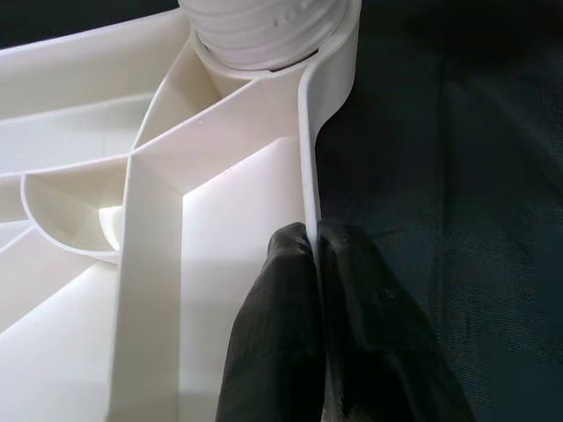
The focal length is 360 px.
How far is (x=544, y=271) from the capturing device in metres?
0.116

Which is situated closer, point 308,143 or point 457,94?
point 308,143

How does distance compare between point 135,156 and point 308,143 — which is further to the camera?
point 135,156

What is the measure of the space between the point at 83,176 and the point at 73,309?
0.054 metres

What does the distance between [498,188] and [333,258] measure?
90 mm

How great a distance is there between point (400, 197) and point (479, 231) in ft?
0.098

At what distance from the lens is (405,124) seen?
0.147 metres

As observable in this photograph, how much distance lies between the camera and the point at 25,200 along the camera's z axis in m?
0.137

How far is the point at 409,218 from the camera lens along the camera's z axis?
13.2 cm

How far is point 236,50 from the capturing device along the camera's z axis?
0.112 m

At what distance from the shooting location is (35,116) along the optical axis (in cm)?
18.4

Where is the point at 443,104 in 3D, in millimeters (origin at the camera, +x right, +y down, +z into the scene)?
(67, -44, 147)

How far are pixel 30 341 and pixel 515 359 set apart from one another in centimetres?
17.7

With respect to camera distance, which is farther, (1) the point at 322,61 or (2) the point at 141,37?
(2) the point at 141,37

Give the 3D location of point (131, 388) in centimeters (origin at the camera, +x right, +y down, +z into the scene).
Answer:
(-4.4, 5.2, 10.4)

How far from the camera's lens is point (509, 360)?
110 mm

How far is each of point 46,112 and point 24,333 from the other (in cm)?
11.0

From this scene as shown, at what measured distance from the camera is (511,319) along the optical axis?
4.45 inches

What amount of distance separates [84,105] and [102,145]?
3.1cm

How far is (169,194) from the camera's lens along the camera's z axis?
0.148m

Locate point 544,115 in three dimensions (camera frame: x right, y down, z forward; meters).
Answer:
(0.100, -0.036, 0.134)
